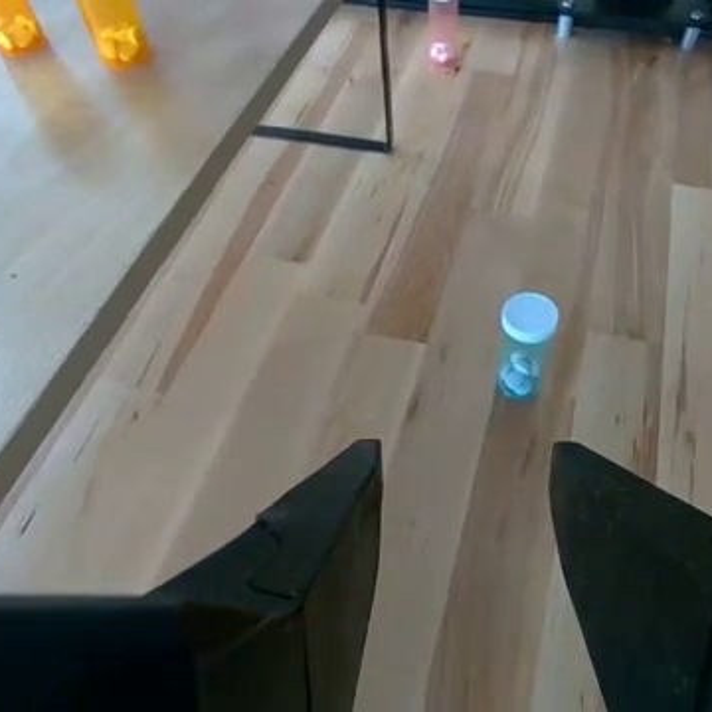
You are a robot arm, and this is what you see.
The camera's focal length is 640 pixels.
Along the approach direction, how far must the gripper still advance to reach the blue bottle located at column 531, row 315?

about 19.8 cm

How far does the hand need to go straight ahead to be even with the orange white-capped bottle located at column 123, row 56?

about 21.6 cm

Check whether the end effector's approach axis comes within 2 cm of the blue bottle located at column 531, row 315. Write 1 for yes and 0 for no.

0

sideways + vertical offset from gripper axis to the orange white-capped bottle located at column 123, row 56

left 14.3 cm / up 8.7 cm

